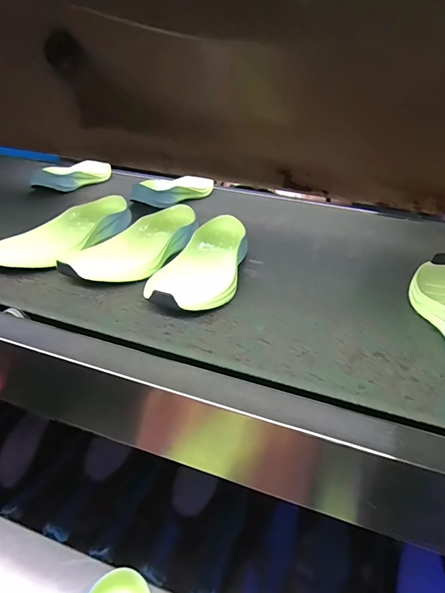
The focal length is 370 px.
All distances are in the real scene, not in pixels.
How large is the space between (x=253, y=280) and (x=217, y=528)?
17.83 inches

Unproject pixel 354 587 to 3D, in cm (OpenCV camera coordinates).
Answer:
(21.8, 48.0, 61.3)

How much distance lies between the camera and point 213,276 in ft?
1.652

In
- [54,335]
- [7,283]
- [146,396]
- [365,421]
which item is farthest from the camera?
[146,396]

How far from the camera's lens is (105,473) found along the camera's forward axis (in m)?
0.666

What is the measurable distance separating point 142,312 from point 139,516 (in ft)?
1.469

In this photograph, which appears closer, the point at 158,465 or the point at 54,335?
the point at 54,335

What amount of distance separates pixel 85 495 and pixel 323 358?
1.861 ft

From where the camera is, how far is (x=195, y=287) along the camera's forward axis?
1.532ft

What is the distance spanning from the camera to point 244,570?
25.58 inches

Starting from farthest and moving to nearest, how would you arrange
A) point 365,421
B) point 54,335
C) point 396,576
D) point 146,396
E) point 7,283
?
point 146,396, point 396,576, point 7,283, point 54,335, point 365,421

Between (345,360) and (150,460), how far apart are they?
493 mm

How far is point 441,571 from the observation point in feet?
1.938

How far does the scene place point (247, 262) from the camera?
62.4 cm

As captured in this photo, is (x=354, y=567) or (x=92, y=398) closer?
(x=354, y=567)

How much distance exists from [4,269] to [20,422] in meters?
0.452

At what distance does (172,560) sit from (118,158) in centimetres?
71.4

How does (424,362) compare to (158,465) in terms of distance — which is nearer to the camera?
(424,362)

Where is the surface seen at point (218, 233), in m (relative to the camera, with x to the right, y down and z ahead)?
(-0.007, -0.110, 0.648)

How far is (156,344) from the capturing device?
40.6 centimetres

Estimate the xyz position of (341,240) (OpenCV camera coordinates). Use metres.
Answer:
(0.239, -0.112, 0.746)

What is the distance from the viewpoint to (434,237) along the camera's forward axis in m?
0.814

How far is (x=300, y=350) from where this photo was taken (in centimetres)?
42.0
